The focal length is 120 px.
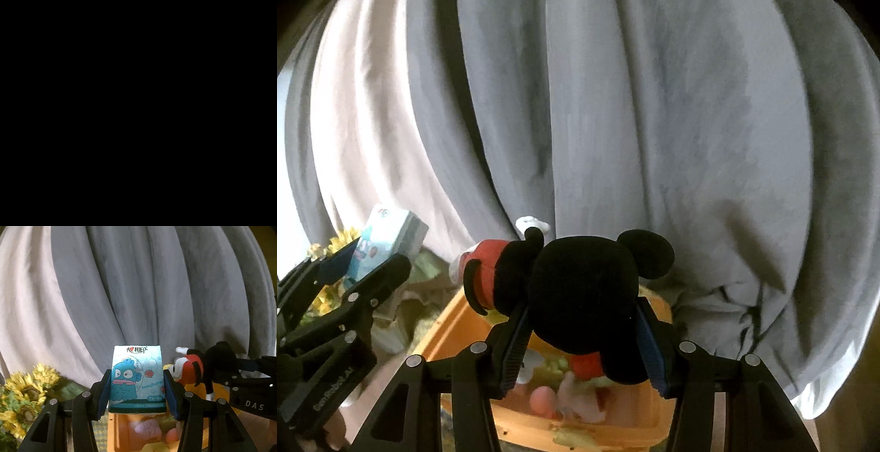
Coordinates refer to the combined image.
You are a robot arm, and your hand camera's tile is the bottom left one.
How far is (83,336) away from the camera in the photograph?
0.937 ft

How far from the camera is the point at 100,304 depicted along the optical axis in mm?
236

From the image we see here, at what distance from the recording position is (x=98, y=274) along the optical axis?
0.215m

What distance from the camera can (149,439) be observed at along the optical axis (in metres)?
0.204

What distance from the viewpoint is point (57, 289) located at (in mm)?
272

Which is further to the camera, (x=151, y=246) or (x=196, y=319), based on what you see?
(x=196, y=319)

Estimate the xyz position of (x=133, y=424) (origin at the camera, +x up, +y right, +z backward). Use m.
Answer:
(-0.270, -0.015, -0.299)

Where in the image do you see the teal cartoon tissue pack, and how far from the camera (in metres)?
(136,380), 0.102 metres

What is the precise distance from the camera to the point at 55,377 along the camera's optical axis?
249 millimetres

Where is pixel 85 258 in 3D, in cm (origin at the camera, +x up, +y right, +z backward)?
(17.8, -11.6, -19.2)

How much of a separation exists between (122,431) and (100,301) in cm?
29.3

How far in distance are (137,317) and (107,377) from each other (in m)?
0.203

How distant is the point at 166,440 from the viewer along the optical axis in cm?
21.8

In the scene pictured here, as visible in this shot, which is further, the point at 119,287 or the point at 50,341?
the point at 50,341

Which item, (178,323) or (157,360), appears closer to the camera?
(157,360)

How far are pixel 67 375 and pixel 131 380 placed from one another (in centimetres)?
30.6

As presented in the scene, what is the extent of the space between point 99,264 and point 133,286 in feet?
0.327

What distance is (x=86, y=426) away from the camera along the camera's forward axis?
0.044 meters
